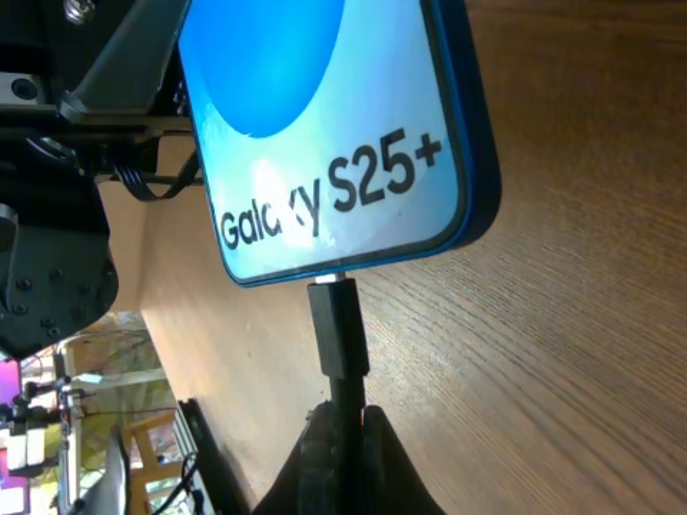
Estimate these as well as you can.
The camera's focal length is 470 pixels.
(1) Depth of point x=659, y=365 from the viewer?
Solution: 17 cm or so.
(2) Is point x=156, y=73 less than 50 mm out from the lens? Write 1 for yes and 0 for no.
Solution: 0
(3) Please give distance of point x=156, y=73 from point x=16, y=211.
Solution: Estimated: 12 cm.
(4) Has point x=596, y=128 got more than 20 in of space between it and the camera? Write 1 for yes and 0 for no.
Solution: 0
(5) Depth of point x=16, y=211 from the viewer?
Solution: 19 cm from the camera.
